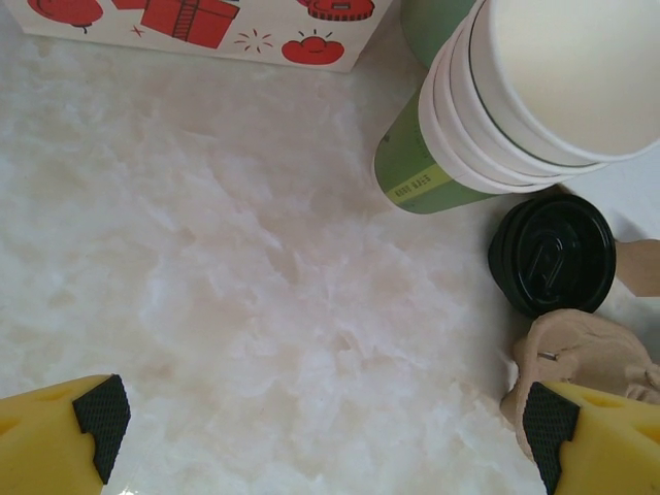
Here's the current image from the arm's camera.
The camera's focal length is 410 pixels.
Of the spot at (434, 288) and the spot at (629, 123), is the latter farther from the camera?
No
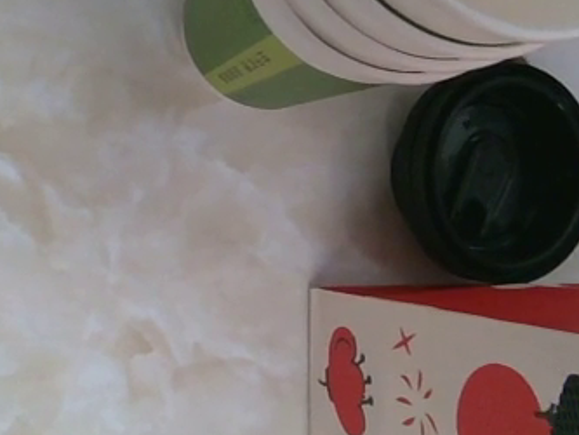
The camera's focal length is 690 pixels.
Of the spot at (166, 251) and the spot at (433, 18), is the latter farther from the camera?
No
